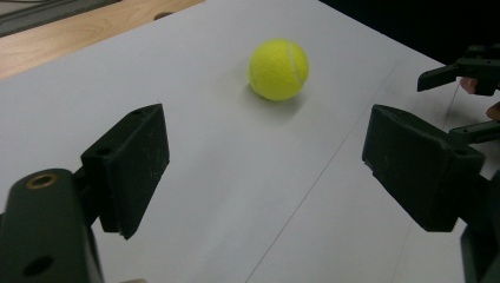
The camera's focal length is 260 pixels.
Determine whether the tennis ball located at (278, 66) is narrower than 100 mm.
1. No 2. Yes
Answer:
2.
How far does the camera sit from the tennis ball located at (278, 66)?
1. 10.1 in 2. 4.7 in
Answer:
1.
